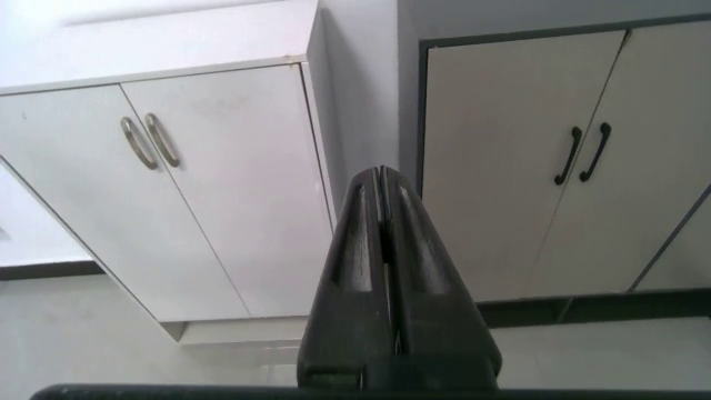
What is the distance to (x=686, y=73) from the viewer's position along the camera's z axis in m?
0.526

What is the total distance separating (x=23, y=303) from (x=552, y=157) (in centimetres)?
151.4

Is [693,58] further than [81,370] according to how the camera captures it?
No

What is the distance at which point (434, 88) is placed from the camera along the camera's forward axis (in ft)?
1.685

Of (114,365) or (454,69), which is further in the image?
(114,365)

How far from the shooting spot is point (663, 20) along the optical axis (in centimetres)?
47.7

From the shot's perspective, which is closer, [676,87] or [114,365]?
[676,87]

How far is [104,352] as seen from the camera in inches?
39.60

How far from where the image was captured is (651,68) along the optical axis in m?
0.516

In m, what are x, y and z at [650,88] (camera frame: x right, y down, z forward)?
(0.452, -0.166, 0.538)

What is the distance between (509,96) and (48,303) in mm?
1397

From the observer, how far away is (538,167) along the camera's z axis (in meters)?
0.634

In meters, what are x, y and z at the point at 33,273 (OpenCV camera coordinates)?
(-1.027, 0.245, 1.180)

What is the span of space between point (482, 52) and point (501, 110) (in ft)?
0.337

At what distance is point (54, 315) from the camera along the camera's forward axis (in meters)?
1.098

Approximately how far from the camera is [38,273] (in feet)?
3.872

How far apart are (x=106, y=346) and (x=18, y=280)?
0.458 m
